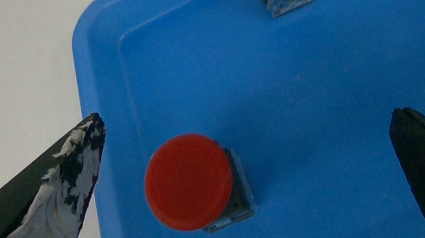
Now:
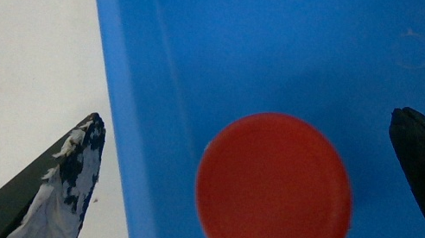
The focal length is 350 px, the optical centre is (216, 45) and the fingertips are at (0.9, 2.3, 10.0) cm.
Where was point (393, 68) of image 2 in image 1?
[288, 102]
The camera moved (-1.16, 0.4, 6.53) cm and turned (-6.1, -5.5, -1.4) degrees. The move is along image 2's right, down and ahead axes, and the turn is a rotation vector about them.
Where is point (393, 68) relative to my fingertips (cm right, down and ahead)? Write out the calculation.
Match in image 1: (288, 102)
Lens distortion: small
Without the rotation = (288, 102) rotated by (6.1, 5.5, 1.4) degrees = (322, 67)
Shift in x = 322 - 393 = -71 px
Pixels from centre = 322 - 216 = 106 px
Depth = (focal length * move right - pixels from centre * move ahead) / shift = (350 * (-1.16) - 106 * 6.53) / (-71) = (-406 - 692.18) / (-71) = -1098.18 / (-71) = 15.5 cm
Right of the camera = (x - centre x) * depth / focal length = (393 - 216) * 15.5 / 350 = 7.8 cm
Down from the camera = (y - centre y) * depth / focal length = (68 - 45) * 15.5 / 350 = 1.0 cm
Offset = (right, down, depth) - fingertips = (7.8, 1.0, 15.5) - (0.9, 2.3, 10.0) = (6.9, -1.3, 5.5) cm
Between the fingers? no
